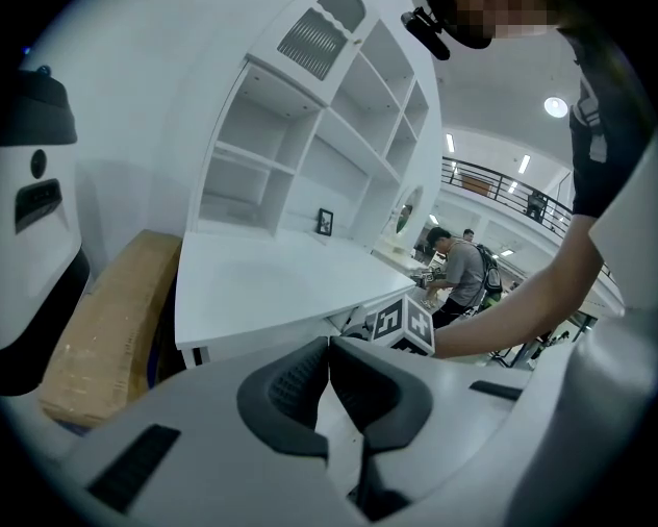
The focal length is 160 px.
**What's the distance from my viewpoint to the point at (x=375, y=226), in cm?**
107.5 cm

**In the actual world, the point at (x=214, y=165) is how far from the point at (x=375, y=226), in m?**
0.987 m

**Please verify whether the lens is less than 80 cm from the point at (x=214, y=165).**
yes

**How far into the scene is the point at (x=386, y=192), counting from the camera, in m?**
0.996 m

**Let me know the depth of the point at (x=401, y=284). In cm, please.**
70.0 cm

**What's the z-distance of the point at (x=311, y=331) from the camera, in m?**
0.479 m

